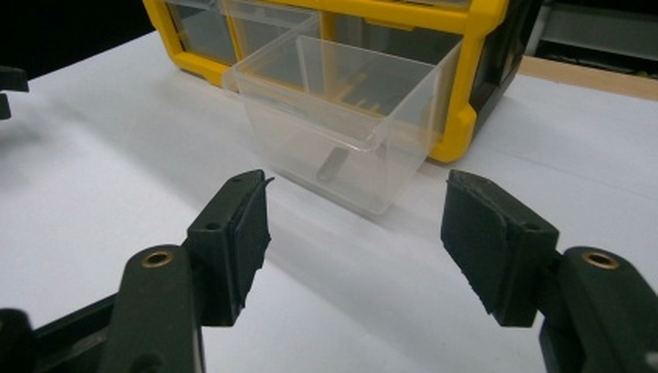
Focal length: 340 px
1. I need the actual distance from the organizer seen at (464,47) to the spot at pixel (581,162), not the on-screen one. Answer in cm. Digits only.
16
2. Which object, the organizer seen at (464,47) or the spot at pixel (76,238), has more distance to the camera?
spot at pixel (76,238)
3. what depth is the spot at pixel (595,156) at
Answer in cm. Digits only.
28
4. From where this photo was taken, how far away is the spot at pixel (115,157)? Answer in cm. Digits only.
33
5. please estimate depth for the spot at pixel (205,104)
Answer in cm. Digits only.
38
